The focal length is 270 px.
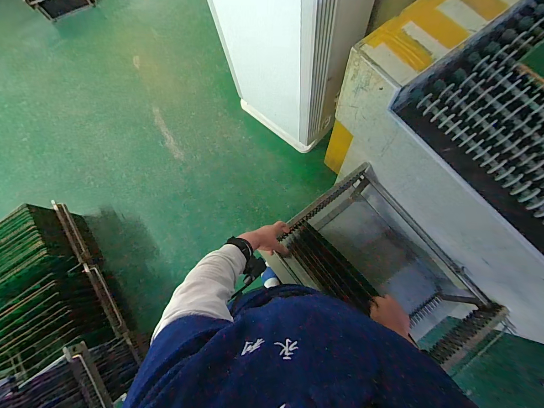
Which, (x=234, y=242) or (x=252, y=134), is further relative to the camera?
(x=252, y=134)

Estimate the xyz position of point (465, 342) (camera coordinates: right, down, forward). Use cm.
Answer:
(51.2, 36.8, 71.0)

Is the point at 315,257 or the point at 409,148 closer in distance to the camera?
the point at 409,148

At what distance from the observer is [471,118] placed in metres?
0.609

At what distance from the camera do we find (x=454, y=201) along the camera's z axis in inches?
24.01

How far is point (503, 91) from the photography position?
639 mm

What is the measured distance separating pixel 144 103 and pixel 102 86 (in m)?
0.410

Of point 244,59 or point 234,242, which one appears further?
point 244,59

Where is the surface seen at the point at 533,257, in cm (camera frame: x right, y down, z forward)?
(50.6, 10.4, 51.8)

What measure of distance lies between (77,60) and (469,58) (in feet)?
8.844

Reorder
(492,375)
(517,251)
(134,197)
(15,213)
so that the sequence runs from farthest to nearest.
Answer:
(134,197)
(15,213)
(492,375)
(517,251)

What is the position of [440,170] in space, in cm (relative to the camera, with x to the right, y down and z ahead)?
(37.2, -7.5, 59.1)

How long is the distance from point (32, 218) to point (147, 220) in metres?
0.538

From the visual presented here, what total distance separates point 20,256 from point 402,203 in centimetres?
170.5

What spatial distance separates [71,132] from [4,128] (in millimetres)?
549

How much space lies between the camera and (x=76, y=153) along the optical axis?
1896 millimetres

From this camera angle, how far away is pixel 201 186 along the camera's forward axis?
1714mm

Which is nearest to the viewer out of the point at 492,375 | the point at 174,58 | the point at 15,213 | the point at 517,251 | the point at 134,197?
the point at 517,251

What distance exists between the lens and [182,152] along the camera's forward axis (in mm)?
1788

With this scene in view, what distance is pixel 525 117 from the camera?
619 millimetres

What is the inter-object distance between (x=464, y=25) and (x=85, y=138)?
2.227 m

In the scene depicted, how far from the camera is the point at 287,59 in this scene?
4.097 ft

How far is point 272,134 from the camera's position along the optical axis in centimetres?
182.3
